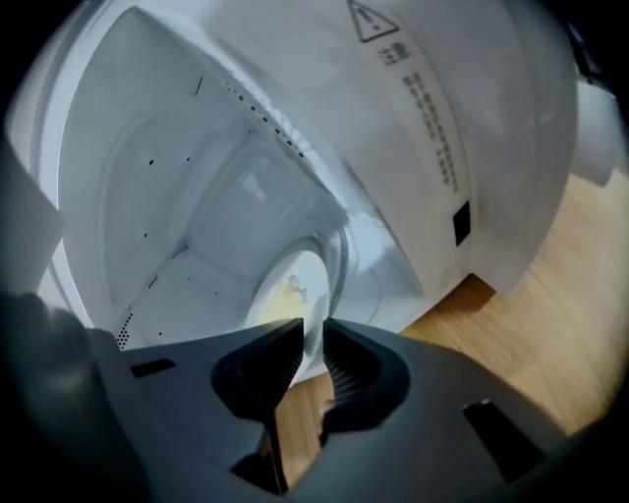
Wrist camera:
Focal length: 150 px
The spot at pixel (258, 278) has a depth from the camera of 285mm.
